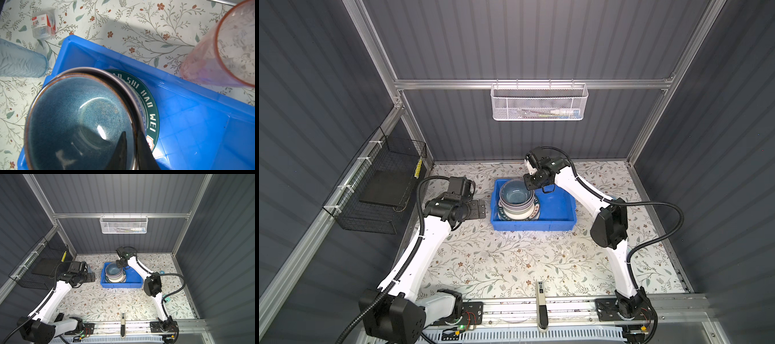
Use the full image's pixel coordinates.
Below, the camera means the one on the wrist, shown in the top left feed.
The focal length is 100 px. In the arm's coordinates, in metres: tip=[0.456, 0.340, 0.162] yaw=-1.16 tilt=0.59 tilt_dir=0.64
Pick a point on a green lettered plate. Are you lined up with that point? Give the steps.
Green lettered plate: at (148, 105)
Spot straight below the gripper: (131, 136)
Offset right in the image ≈ 0.020 m
Offset up in the image ≈ 0.018 m
Image right, in the arm's axes = (cos(yaw), sin(yaw)) = (cos(-1.16), sin(-1.16)) = (0.399, -0.917)
Image up, in the arm's axes = (-sin(yaw), cos(yaw)) = (0.917, 0.399)
Move = offset right × image right + offset up × image up = 0.020 × (0.399, -0.917) + 0.018 × (0.917, 0.399) = (0.024, -0.011) m
New position = tip + move = (0.456, 0.340) + (0.024, -0.011) = (0.480, 0.329) m
Length of the move = √(0.024² + (-0.011)²) = 0.026 m
Lined up (within 0.02 m)? 0.026 ≥ 0.02, so no
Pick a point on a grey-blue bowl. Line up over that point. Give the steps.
Grey-blue bowl: at (77, 114)
Spot straight below the gripper: (131, 136)
Offset right in the image ≈ -0.097 m
Offset up in the image ≈ 0.008 m
Image right, in the arm's axes = (cos(yaw), sin(yaw)) = (cos(-1.16), sin(-1.16)) = (0.399, -0.917)
Image up, in the arm's axes = (-sin(yaw), cos(yaw)) = (0.917, 0.399)
Move = offset right × image right + offset up × image up = -0.097 × (0.399, -0.917) + 0.008 × (0.917, 0.399) = (-0.031, 0.092) m
New position = tip + move = (0.456, 0.340) + (-0.031, 0.092) = (0.425, 0.432) m
Length of the move = √((-0.031)² + 0.092²) = 0.097 m
Lined up already (within 0.02 m)? 0.097 ≥ 0.02, so no
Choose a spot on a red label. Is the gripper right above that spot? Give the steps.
Red label: at (43, 23)
Spot straight below the gripper: (131, 136)
Offset right in the image ≈ -0.260 m
Offset up in the image ≈ 0.219 m
Image right, in the arm's axes = (cos(yaw), sin(yaw)) = (cos(-1.16), sin(-1.16)) = (0.399, -0.917)
Image up, in the arm's axes = (-sin(yaw), cos(yaw)) = (0.917, 0.399)
Move = offset right × image right + offset up × image up = -0.260 × (0.399, -0.917) + 0.219 × (0.917, 0.399) = (0.097, 0.326) m
New position = tip + move = (0.456, 0.340) + (0.097, 0.326) = (0.553, 0.666) m
Length of the move = √(0.097² + 0.326²) = 0.340 m
Lined up (within 0.02 m)? 0.340 ≥ 0.02, so no
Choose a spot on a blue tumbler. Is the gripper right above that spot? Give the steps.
Blue tumbler: at (22, 60)
Spot straight below the gripper: (131, 136)
Offset right in the image ≈ -0.266 m
Offset up in the image ≈ 0.111 m
Image right, in the arm's axes = (cos(yaw), sin(yaw)) = (cos(-1.16), sin(-1.16)) = (0.399, -0.917)
Image up, in the arm's axes = (-sin(yaw), cos(yaw)) = (0.917, 0.399)
Move = offset right × image right + offset up × image up = -0.266 × (0.399, -0.917) + 0.111 × (0.917, 0.399) = (-0.004, 0.288) m
New position = tip + move = (0.456, 0.340) + (-0.004, 0.288) = (0.452, 0.628) m
Length of the move = √((-0.004)² + 0.288²) = 0.288 m
Lined up (within 0.02 m)? 0.288 ≥ 0.02, so no
